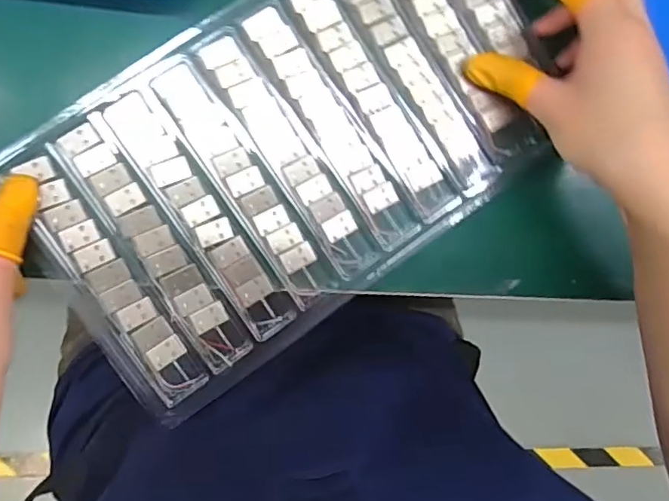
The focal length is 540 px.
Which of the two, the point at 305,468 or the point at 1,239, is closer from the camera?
the point at 305,468

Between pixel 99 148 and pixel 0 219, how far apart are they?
0.186 ft

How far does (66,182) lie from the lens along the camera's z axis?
0.26 metres

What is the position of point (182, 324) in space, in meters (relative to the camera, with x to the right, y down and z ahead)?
(-0.080, 0.038, 0.283)

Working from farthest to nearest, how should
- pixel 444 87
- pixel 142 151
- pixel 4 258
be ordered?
pixel 444 87 > pixel 142 151 > pixel 4 258

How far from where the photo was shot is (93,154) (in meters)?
0.27

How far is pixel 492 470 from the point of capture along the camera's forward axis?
0.21m

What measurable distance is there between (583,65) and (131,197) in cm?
23.7

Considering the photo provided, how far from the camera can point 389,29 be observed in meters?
0.29

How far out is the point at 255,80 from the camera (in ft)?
0.91

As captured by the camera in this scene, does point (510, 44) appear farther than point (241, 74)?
Yes

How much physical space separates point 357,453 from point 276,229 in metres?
0.12

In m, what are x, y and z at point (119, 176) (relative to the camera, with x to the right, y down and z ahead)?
(-0.111, -0.038, 0.269)

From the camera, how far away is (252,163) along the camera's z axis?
28.0cm

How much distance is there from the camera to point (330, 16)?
281mm

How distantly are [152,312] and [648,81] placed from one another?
26.5 centimetres

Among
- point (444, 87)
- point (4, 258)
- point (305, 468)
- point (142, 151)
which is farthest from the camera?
point (444, 87)

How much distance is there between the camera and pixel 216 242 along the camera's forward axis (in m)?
0.28

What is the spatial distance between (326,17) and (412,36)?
0.05 m

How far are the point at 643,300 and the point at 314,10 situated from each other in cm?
23.3

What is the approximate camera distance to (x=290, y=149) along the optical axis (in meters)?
0.28

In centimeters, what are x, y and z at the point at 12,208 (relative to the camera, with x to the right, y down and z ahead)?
(-15.3, -2.0, 24.8)

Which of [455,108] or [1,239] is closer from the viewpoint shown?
[1,239]
